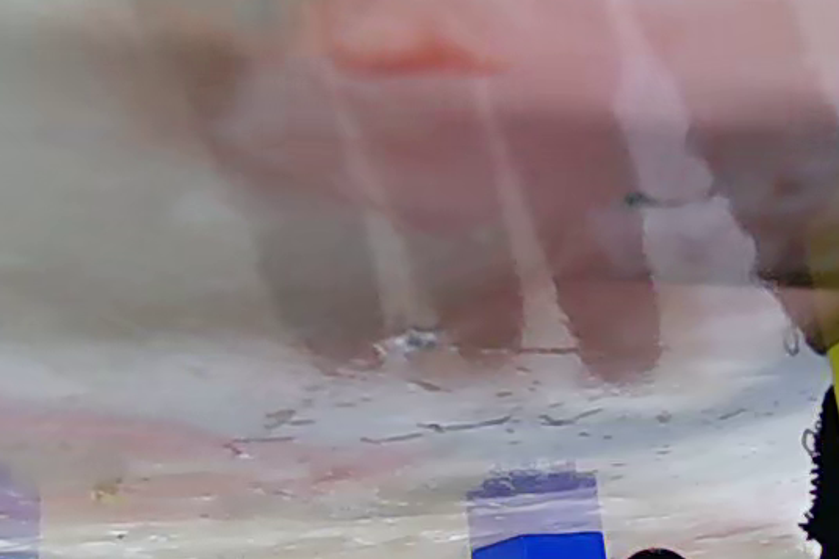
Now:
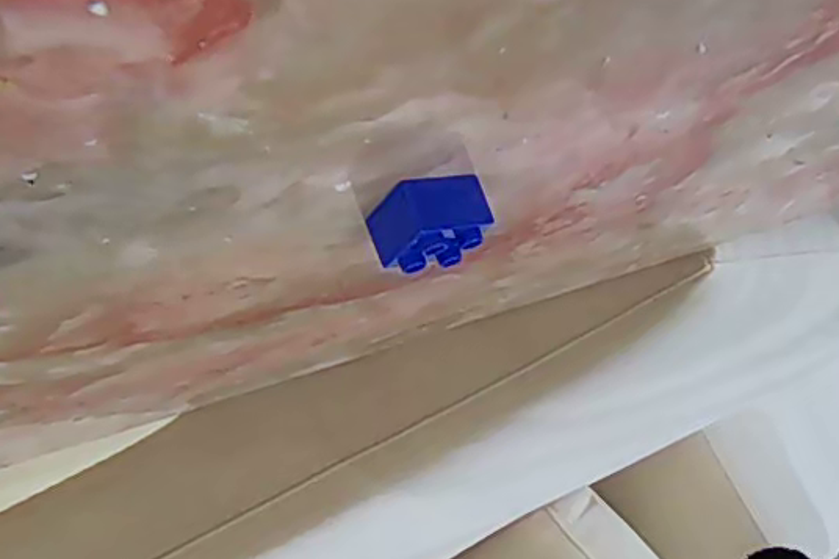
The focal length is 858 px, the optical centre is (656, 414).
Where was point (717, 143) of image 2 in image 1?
out of view
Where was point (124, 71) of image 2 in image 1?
[252, 486]
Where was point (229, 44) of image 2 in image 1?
[377, 475]
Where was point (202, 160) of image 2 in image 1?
[314, 526]
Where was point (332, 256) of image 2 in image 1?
out of view
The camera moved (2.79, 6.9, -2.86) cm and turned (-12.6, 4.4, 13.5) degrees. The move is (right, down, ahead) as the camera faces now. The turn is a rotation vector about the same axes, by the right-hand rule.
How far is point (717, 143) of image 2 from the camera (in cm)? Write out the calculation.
Same point in image 1: out of view, so can't triangulate
Estimated depth ~ 38.9 cm
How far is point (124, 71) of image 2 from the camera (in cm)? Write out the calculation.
Same point in image 1: (252, 486)
Lens distortion: small
With the camera's turn undone = (252, 486) rotated by (12.6, -4.4, -13.5) degrees = (179, 401)
Disparity in y = 401 - 71 = 330 px
Pixels from centre = 401 - 414 = -13 px
Depth = (focal length * move down - pixels from centre * move ahead) / disparity = (858 * 6.9 - (-13) * (-2.86)) / 330 = (5920.2 - 37.18) / 330 = 5883.02 / 330 = 17.8 cm
